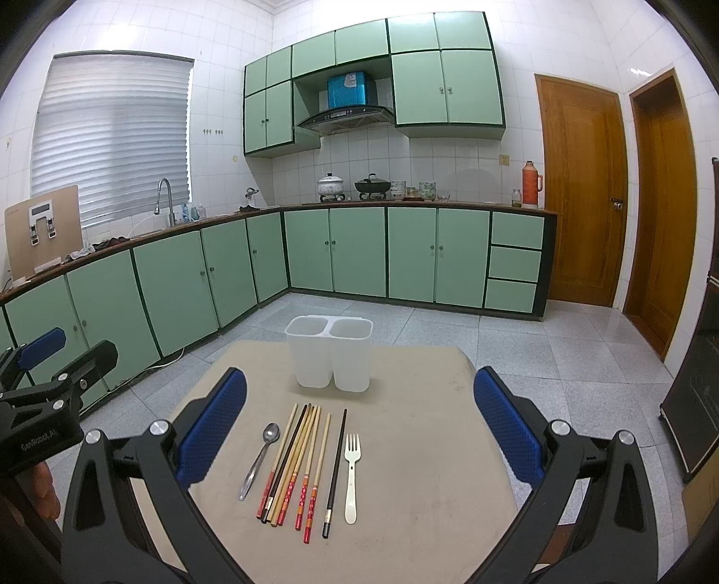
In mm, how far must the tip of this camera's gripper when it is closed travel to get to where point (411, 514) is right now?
275

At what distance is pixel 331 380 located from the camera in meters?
0.527

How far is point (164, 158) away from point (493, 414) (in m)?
2.433

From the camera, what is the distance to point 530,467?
6.1 centimetres

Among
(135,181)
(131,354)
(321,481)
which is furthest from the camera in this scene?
(135,181)

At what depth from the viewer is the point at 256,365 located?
576 mm

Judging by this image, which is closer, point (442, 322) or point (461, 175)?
point (442, 322)

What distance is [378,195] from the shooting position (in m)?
2.168

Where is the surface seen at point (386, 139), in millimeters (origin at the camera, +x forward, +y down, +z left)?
(2189, -1377, -231)

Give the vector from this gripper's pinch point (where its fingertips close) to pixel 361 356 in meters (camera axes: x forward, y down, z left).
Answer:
(0.334, 0.071, -0.001)

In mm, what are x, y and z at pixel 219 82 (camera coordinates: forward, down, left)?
(1772, -2007, 1341)

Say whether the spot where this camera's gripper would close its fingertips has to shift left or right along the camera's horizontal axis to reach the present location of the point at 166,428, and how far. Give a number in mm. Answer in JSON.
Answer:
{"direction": "left", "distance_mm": 61}

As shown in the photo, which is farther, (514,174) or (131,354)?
(514,174)

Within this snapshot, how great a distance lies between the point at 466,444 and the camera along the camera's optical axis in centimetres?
35.4

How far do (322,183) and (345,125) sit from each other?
56.7cm

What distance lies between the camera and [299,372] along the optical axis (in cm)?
49.9

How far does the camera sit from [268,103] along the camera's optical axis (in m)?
2.011

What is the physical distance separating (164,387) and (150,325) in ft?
1.221

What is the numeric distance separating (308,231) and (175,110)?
1.637 meters

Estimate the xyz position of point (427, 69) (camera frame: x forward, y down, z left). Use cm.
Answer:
(144.9, -160.8, -47.9)

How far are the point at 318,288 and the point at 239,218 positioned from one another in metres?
0.915

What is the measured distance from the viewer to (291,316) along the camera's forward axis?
2.004m

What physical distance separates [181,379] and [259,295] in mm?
1009

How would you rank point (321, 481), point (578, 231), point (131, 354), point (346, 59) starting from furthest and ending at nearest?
point (578, 231) > point (346, 59) > point (131, 354) > point (321, 481)

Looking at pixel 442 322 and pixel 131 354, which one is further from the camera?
pixel 442 322

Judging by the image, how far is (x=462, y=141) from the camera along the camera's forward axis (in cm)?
194.4

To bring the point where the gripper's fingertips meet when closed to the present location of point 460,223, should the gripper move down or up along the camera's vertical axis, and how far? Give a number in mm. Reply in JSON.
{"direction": "up", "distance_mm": 502}
